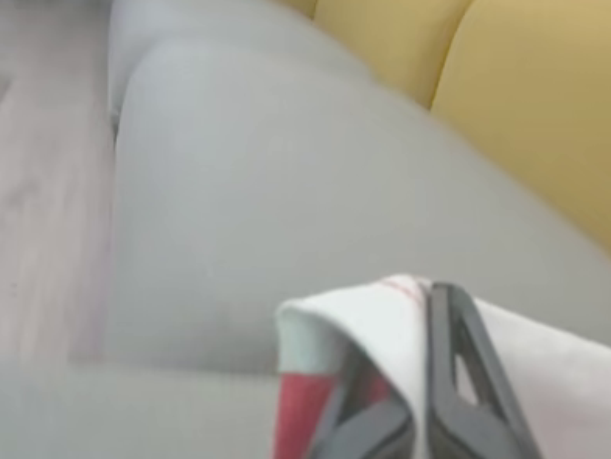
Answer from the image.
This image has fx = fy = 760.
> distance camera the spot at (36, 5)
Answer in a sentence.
The camera sees the spot at (36, 5) at a depth of 10.7 ft.
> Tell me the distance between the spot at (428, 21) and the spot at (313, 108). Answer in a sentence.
The actual distance between the spot at (428, 21) and the spot at (313, 108) is close to 2.5 ft.
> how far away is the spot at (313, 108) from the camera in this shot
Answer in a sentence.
The spot at (313, 108) lies at roughly 3.6 ft from the camera.
